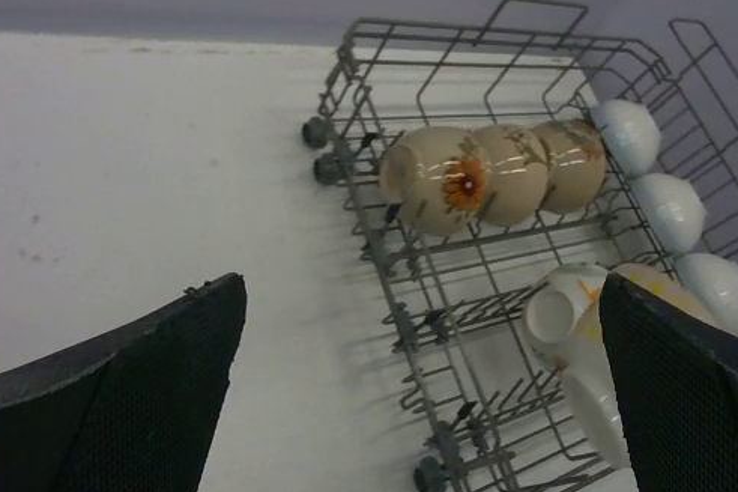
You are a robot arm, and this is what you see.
<question>What distance is the white bowl at pixel column 672, row 208 from the camera at, in metres?</question>
<answer>Around 0.720 m.</answer>
<question>What's the end-to-end length of the white bowl at pixel column 672, row 208, in metres?</question>
<answer>Around 0.102 m.</answer>
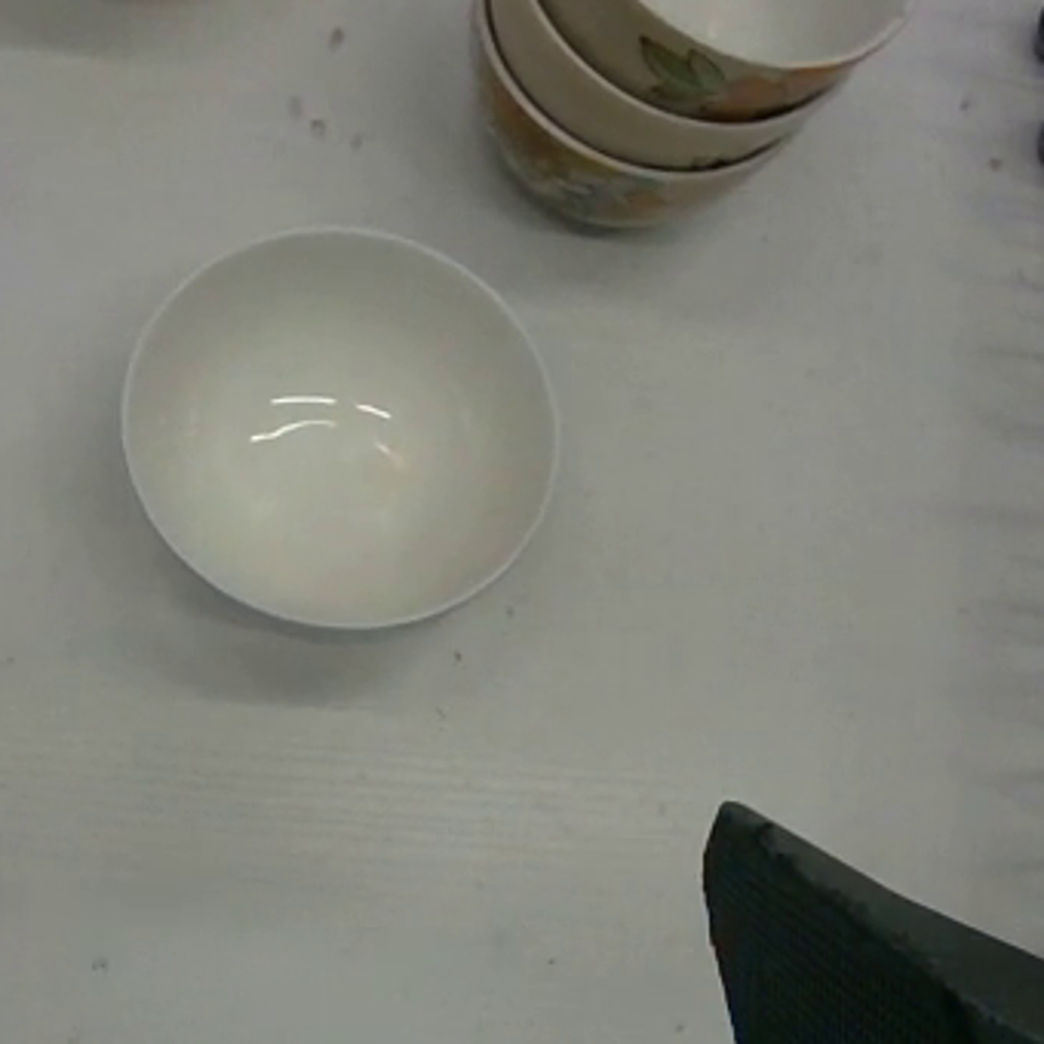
<question>What distance is the patterned bowl at pixel column 591, row 188 from the camera at, in metres?</question>
<answer>Around 0.374 m.</answer>
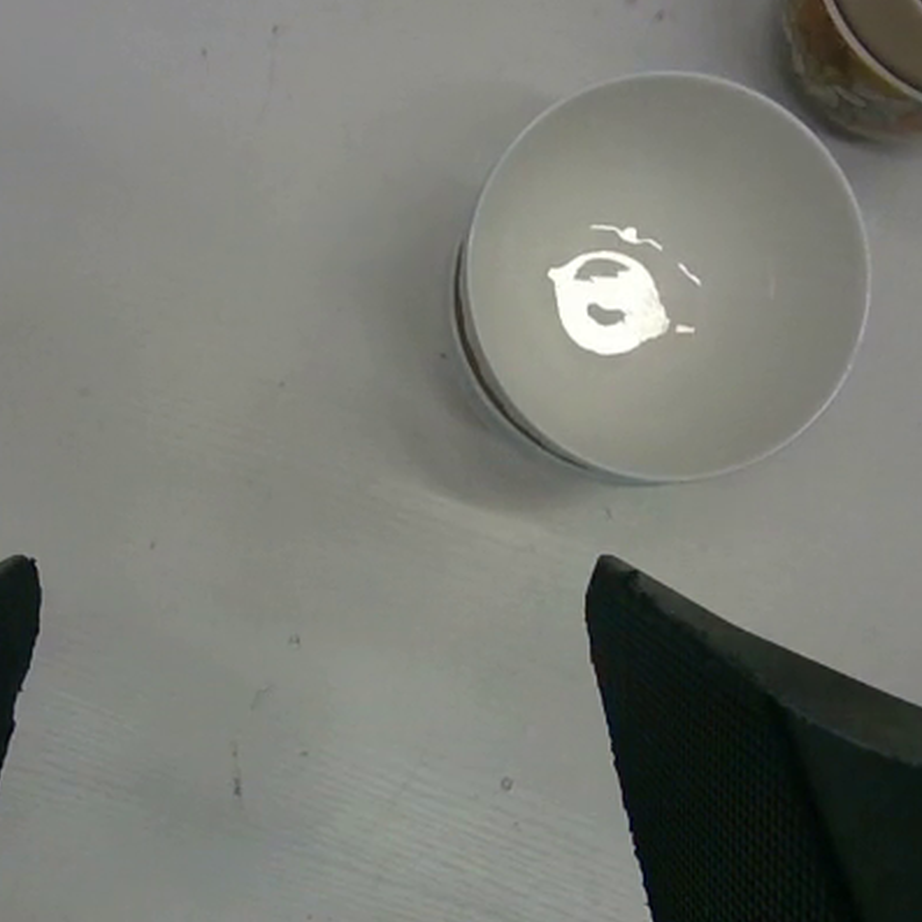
<question>What distance is the white bowl at pixel column 665, row 277 from the camera at, in metres?</question>
<answer>Around 0.305 m.</answer>
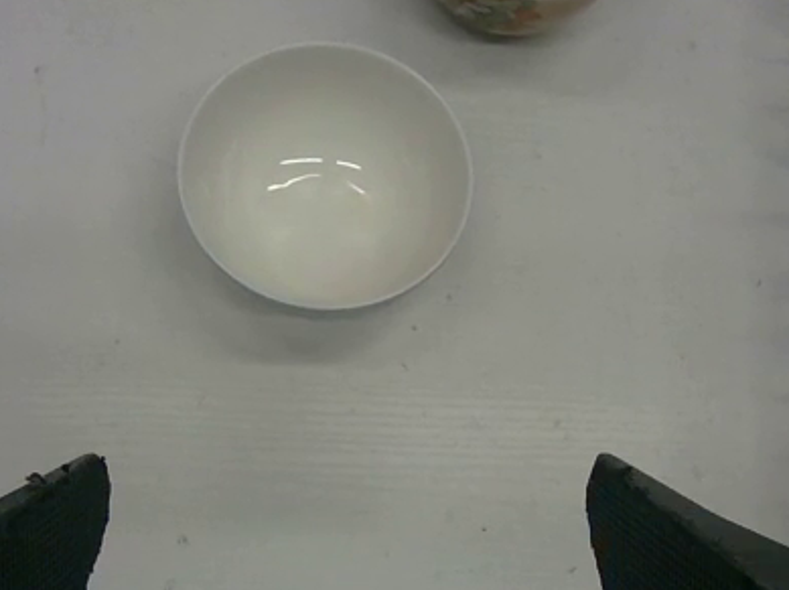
<question>What distance is the patterned bowl at pixel column 483, row 5 from the camera at, in metres?</question>
<answer>Around 0.365 m.</answer>
